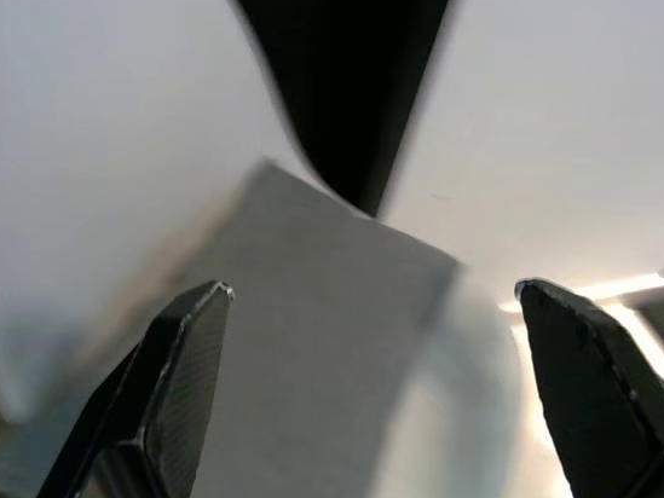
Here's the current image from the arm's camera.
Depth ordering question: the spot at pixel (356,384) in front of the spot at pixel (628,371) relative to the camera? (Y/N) N
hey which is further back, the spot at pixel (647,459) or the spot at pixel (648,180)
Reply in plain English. The spot at pixel (648,180) is further.
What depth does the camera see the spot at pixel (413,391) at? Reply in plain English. The depth is 0.468 m.
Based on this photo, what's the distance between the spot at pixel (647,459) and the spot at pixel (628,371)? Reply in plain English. Around 0.013 m.
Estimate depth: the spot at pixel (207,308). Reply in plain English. Close to 0.095 m.
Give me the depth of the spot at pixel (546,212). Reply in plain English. Estimated at 0.776 m.
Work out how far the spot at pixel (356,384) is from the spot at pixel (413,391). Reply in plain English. Roughly 0.058 m in a straight line.
